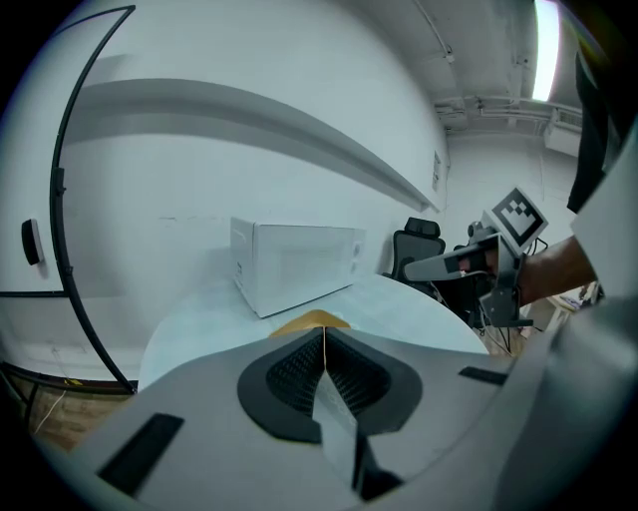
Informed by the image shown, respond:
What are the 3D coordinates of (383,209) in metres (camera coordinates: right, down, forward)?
(0.586, -0.422, 1.312)

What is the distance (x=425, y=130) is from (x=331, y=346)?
92.95 inches

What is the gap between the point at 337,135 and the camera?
26.62 inches

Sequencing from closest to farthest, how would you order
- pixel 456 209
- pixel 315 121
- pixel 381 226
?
pixel 315 121
pixel 381 226
pixel 456 209

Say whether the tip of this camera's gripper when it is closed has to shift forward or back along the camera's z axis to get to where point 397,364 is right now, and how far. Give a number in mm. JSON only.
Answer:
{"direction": "back", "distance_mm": 53}

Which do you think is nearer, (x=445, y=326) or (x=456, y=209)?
(x=445, y=326)

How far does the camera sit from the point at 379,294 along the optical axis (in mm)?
601

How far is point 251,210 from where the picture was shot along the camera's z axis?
2.138ft

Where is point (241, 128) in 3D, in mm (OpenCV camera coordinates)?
(-348, -560, 507)

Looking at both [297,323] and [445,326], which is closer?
[297,323]

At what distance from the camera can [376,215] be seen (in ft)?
4.144

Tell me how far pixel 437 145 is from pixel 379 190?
67.46 inches

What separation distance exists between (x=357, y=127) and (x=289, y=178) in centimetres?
50.0

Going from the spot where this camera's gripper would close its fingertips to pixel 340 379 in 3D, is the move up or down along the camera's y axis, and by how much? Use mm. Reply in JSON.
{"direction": "down", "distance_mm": 32}

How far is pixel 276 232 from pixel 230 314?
0.890ft

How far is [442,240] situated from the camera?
121.5cm

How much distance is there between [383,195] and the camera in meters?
1.262

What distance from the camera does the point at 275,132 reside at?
60.0cm

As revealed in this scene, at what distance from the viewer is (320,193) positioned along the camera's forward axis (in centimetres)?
85.9

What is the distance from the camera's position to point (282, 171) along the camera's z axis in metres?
0.687

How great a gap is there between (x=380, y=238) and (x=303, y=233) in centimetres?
119.3

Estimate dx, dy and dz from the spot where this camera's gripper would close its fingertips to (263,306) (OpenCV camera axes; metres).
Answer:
(-0.155, 0.084, 0.256)

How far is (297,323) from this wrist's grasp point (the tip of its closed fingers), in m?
0.257

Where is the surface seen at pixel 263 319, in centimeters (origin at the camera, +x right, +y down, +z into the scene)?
(-15.6, 18.1, 38.1)

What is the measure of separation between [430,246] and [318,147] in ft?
4.207

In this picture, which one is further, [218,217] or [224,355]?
[218,217]

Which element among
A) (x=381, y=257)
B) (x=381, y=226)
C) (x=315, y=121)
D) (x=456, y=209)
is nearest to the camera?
(x=315, y=121)
